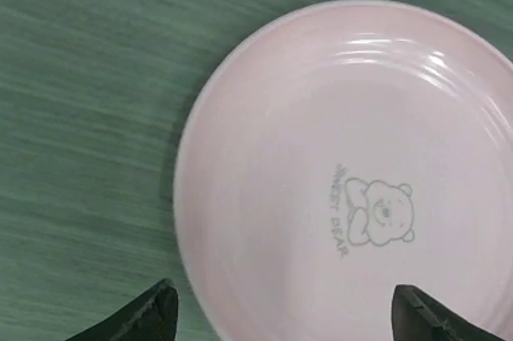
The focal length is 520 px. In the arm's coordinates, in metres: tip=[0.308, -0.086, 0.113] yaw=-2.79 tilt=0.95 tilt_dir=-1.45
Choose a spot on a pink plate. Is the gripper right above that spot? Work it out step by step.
Pink plate: at (379, 208)
Where the gripper would land: (224, 276)
Offset right in the picture: about 0.081 m
Offset up in the picture: about 0.034 m
Picture right, in the arm's axes = (cos(yaw), sin(yaw)) = (cos(-2.79), sin(-2.79)) = (-0.939, -0.344)
Picture up, in the arm's axes = (-sin(yaw), cos(yaw)) = (0.344, -0.939)
Move = offset right * picture right + offset up * picture up = 0.081 * (-0.939, -0.344) + 0.034 * (0.344, -0.939) = (-0.064, -0.060) m
Goal = tip + move = (0.308, -0.086) + (-0.064, -0.060) = (0.244, -0.146) m
Length of the move = sqrt((-0.064)^2 + (-0.060)^2) = 0.088 m
Lined up (within 0.02 m)? 0.088 >= 0.02, so no
